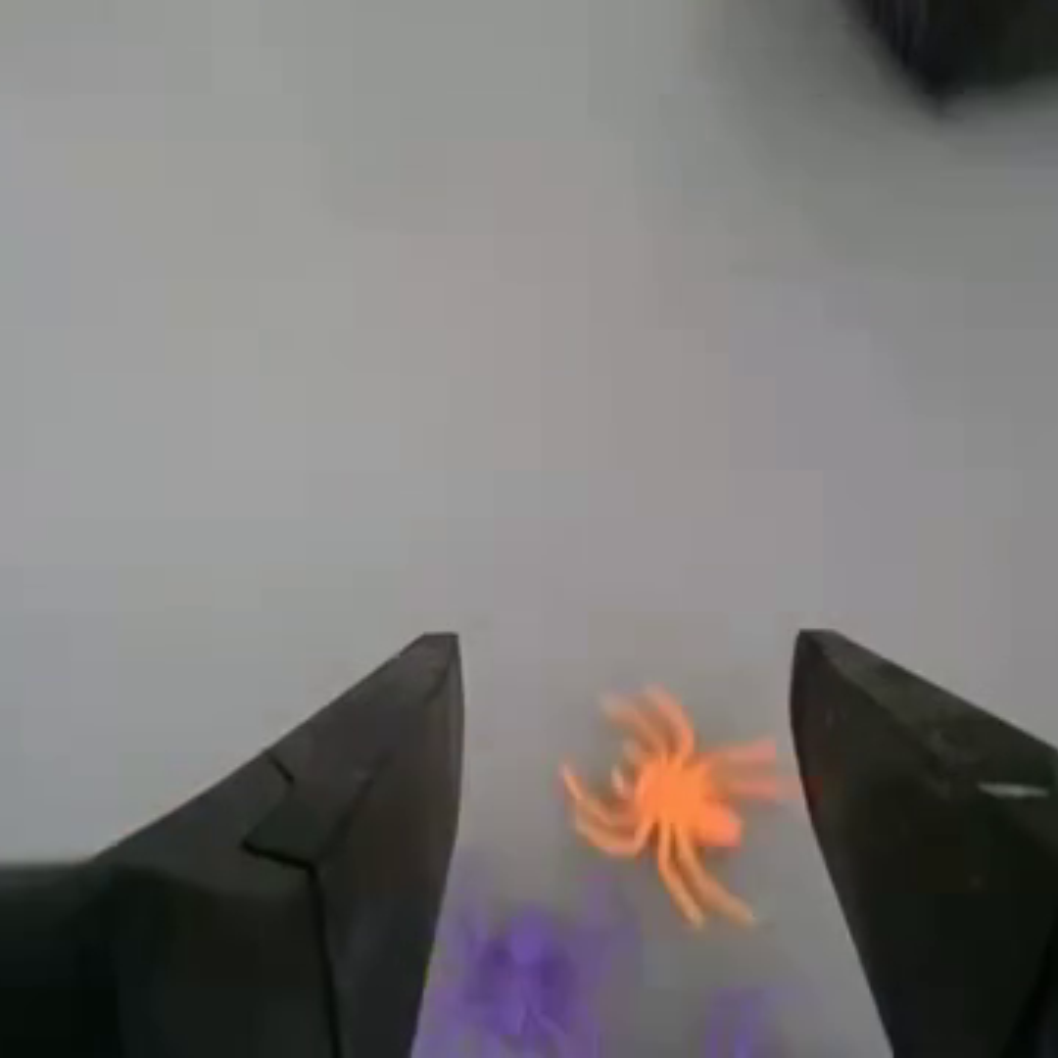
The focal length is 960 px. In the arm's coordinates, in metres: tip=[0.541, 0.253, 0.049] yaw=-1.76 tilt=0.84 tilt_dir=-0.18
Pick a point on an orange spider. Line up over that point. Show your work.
Orange spider: at (674, 794)
Going straight down, the gripper lands at: (612, 775)
Error right in the image ≈ 0.010 m
Error up in the image ≈ -0.003 m
Image right, in the arm's axes = (cos(yaw), sin(yaw)) = (cos(-1.76), sin(-1.76)) = (-0.188, -0.982)
Image up, in the arm's axes = (-sin(yaw), cos(yaw)) = (0.982, -0.188)
Move = error right · image right + error up · image up = 0.010 · (-0.188, -0.982) + (-0.003) · (0.982, -0.188) = (-0.005, -0.009) m
Target = tip + move = (0.541, 0.253) + (-0.005, -0.009) = (0.536, 0.244) m
Distance to move = √((-0.005)² + (-0.009)²) = 0.010 m
Lined up to begin with (within 0.02 m)? 0.010 < 0.02, so yes
